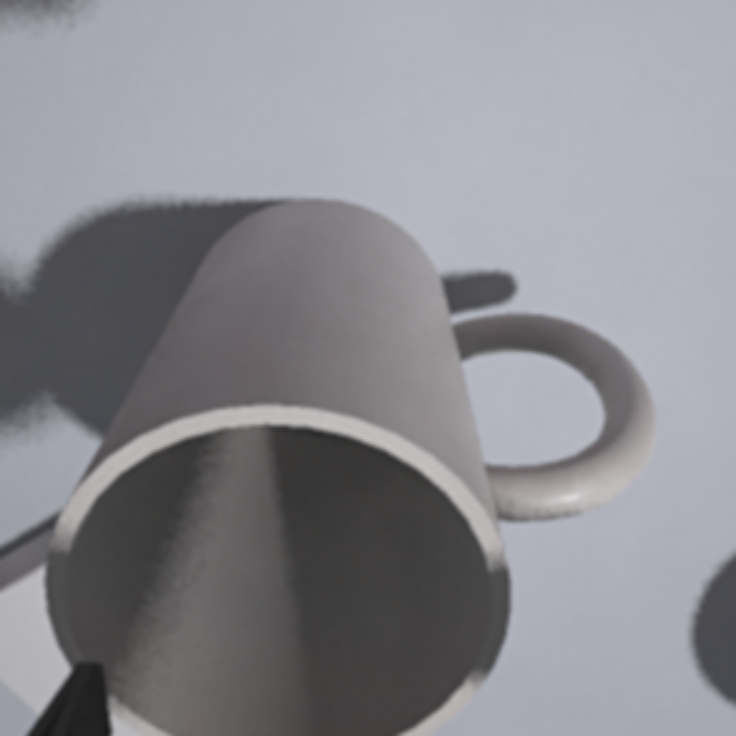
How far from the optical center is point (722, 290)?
23.2 centimetres

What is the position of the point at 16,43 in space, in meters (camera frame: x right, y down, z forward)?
(-0.088, -0.082, 0.203)

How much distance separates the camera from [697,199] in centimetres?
22.0

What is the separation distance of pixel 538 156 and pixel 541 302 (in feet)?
0.14

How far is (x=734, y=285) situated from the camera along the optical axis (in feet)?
0.76

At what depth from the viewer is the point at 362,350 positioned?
0.14m

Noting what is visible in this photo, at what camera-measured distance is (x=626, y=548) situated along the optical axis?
273 millimetres

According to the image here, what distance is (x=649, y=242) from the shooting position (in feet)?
0.74

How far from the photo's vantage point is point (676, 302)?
23.4 centimetres

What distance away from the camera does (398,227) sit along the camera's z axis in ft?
0.73

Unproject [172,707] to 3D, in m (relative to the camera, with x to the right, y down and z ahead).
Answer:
(-0.035, 0.060, 0.152)
